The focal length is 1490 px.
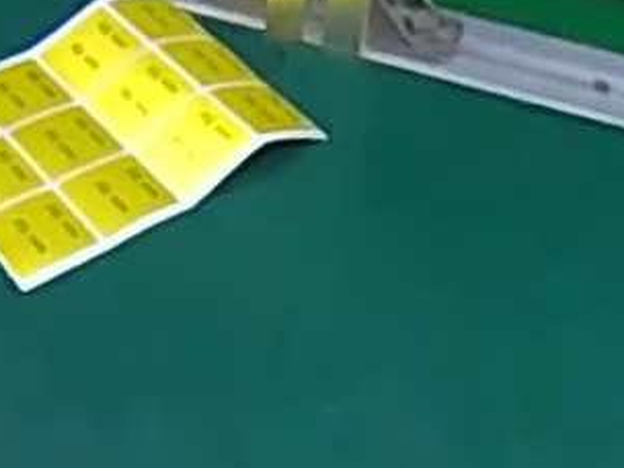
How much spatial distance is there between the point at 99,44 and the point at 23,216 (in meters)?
0.09

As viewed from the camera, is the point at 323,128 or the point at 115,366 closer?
the point at 115,366

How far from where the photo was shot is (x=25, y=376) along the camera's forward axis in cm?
47.0

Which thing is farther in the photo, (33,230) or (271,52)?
(271,52)

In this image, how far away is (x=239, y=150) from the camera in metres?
0.53

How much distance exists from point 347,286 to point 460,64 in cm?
13.0

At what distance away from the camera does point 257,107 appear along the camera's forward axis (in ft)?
1.78

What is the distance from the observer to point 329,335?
0.49 metres

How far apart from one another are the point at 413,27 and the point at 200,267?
14.6 cm

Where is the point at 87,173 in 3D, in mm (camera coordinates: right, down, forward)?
(-79, -21, 519)

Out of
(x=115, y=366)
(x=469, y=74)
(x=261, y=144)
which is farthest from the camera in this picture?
(x=469, y=74)

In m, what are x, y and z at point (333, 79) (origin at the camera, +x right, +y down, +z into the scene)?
(0.008, -0.059, 0.576)

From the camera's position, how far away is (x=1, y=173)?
0.51 meters

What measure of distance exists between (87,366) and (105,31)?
150 millimetres

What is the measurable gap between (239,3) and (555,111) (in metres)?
0.13

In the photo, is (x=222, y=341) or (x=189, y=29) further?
(x=189, y=29)

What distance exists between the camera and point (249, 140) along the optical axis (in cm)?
52.7

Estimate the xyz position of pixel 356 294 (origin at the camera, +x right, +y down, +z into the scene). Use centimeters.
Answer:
(1.4, 2.0, 49.9)

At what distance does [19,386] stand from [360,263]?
12.2 centimetres

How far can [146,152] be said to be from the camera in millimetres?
533

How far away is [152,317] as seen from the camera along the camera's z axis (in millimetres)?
490

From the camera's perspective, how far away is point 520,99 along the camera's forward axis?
57.5 cm

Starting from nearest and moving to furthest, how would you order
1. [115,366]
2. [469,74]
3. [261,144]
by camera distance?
[115,366] < [261,144] < [469,74]
